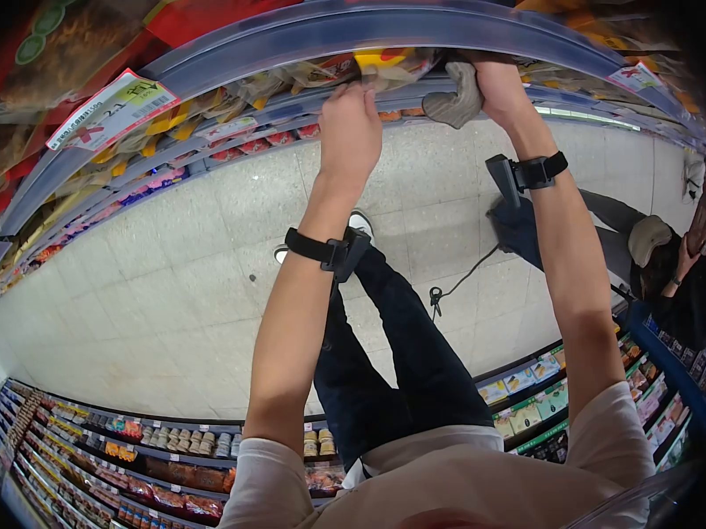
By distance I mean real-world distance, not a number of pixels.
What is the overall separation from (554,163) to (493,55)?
0.139 meters

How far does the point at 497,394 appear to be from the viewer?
150.0 centimetres

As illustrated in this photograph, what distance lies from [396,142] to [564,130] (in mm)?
969

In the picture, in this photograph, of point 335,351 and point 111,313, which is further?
point 111,313

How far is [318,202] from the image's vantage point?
11.67 inches

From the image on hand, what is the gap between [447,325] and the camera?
1.481 metres

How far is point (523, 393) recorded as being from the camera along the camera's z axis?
153.3 centimetres

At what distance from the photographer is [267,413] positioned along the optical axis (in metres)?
0.243

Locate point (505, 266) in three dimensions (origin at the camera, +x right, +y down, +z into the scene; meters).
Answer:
(0.854, 0.013, 1.340)

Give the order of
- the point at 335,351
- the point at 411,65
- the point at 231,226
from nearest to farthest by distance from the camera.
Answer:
the point at 411,65 < the point at 335,351 < the point at 231,226

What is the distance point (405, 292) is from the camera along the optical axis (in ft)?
2.588

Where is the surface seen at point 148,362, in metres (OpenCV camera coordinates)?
(-1.421, 0.694, 1.409)

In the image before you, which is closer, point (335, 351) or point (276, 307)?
point (276, 307)

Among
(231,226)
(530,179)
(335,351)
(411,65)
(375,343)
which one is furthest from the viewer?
(375,343)

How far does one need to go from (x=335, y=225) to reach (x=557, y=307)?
0.300m

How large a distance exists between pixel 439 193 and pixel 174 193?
1212mm

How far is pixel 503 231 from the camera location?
118.5cm

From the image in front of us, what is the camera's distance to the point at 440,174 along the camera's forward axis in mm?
1121

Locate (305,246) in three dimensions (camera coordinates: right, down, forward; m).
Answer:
(-0.052, -0.020, 0.293)

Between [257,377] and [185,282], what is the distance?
3.939 ft

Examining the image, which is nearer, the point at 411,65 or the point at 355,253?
the point at 411,65

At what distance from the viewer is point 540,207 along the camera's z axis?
10.49 inches

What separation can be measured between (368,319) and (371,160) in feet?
3.801
